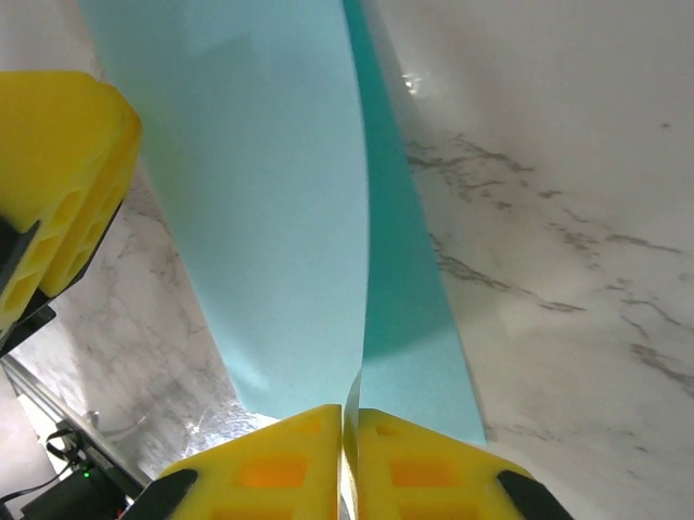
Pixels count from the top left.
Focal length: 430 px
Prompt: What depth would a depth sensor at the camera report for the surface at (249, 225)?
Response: Roughly 13 centimeters.

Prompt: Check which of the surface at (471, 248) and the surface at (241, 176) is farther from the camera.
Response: The surface at (241, 176).

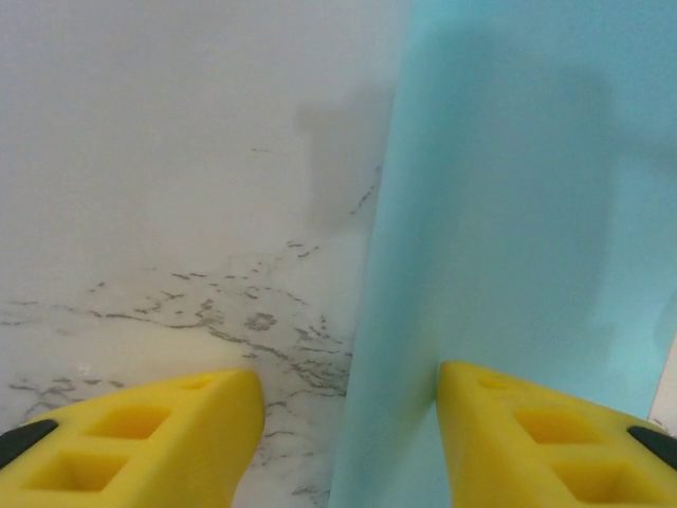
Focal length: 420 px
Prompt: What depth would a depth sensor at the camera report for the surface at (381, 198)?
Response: Roughly 8 centimeters.

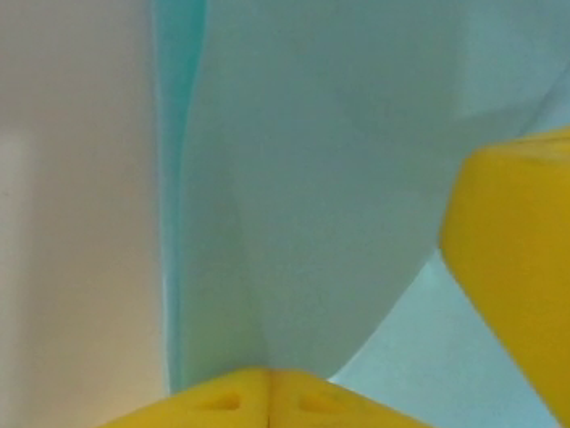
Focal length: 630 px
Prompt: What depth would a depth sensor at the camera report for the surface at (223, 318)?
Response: Roughly 9 centimeters.

